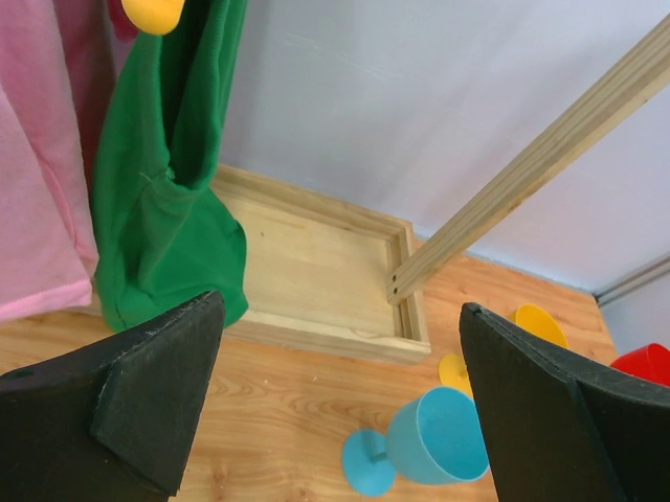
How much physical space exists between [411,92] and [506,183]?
0.629 ft

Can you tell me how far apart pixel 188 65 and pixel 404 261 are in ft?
1.52

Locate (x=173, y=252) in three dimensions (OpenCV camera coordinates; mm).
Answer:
(-182, -2, 440)

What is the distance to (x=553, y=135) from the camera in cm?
41.3

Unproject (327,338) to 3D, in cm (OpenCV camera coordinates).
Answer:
(-1.8, 10.4, 50.7)

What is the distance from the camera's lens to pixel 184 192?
21.9cm

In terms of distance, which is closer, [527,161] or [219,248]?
[527,161]

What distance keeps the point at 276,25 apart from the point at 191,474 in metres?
0.50

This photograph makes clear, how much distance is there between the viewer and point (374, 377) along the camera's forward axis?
0.56 m

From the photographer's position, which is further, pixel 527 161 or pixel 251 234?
pixel 251 234

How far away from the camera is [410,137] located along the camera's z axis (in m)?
0.61

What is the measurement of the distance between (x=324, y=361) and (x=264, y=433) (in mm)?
120

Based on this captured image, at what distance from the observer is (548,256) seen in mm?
847

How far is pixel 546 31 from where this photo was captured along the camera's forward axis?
1.609ft

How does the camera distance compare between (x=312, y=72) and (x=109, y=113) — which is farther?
(x=312, y=72)

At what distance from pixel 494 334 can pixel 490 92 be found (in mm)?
528

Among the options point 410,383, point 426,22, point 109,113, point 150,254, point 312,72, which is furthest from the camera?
point 410,383

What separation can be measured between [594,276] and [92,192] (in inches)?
38.32

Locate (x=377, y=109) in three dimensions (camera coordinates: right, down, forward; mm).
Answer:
(51, -205, 574)

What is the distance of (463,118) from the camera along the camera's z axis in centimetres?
58.7

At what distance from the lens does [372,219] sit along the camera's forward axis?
2.192 ft

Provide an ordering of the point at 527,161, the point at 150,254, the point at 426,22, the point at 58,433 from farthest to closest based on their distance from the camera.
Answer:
the point at 426,22 → the point at 527,161 → the point at 150,254 → the point at 58,433

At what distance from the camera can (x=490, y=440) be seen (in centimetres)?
11.6
